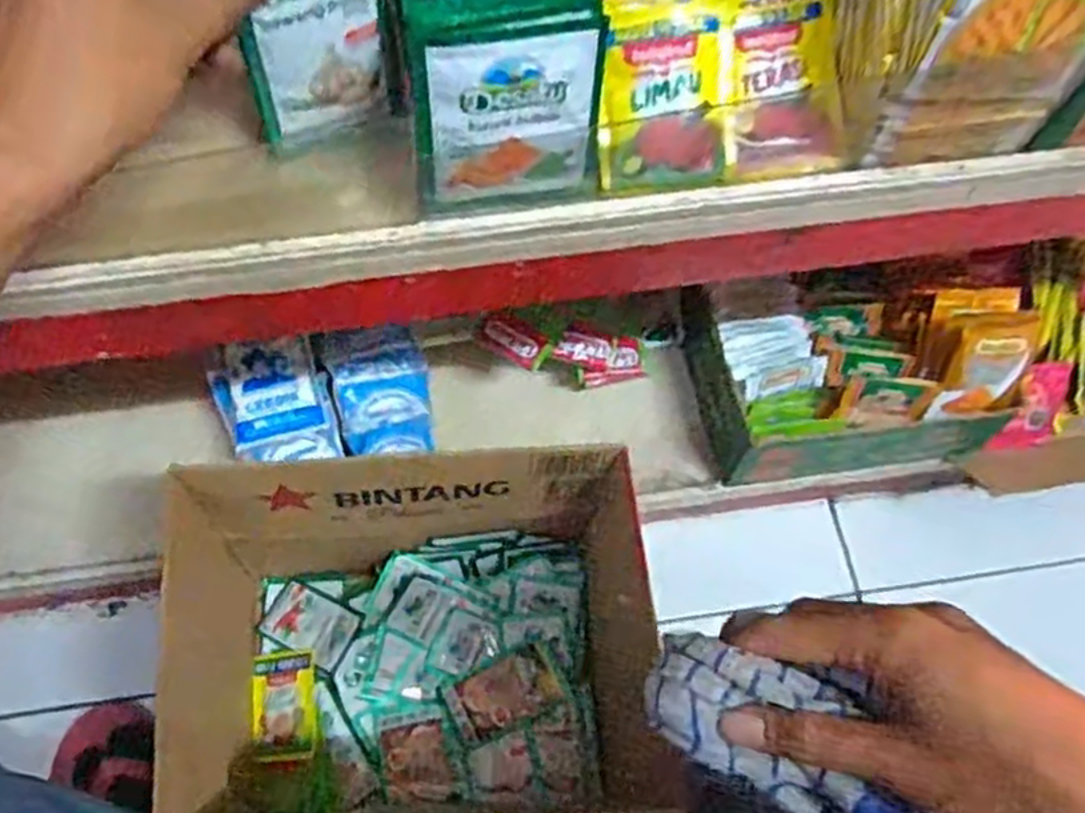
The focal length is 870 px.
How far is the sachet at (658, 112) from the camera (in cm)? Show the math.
Edge pixels: (672, 8), (671, 189)
True size ~ 8.5 cm
Size in pixels = sqrt((672 - 671)**2 + (189 - 8)**2) = 181 px
Distance = focal length * true size / size in pixels = 870 * 8.5 / 181 = 40.9 cm
